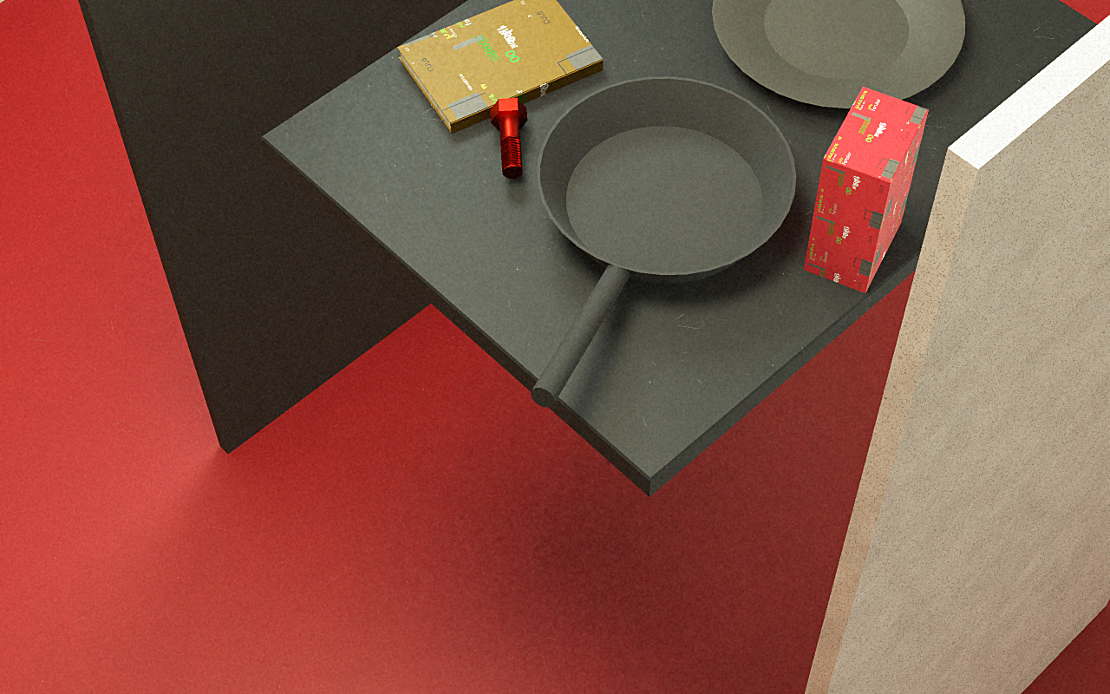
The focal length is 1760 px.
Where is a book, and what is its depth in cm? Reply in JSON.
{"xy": [499, 60], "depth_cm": 175.0}
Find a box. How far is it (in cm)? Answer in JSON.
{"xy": [864, 188], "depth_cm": 149.3}
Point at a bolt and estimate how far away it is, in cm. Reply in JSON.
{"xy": [509, 128], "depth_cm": 168.5}
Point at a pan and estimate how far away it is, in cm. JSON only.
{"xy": [658, 192], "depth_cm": 166.7}
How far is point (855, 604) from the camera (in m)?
1.32
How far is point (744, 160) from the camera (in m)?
1.69
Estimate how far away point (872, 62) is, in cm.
175.9
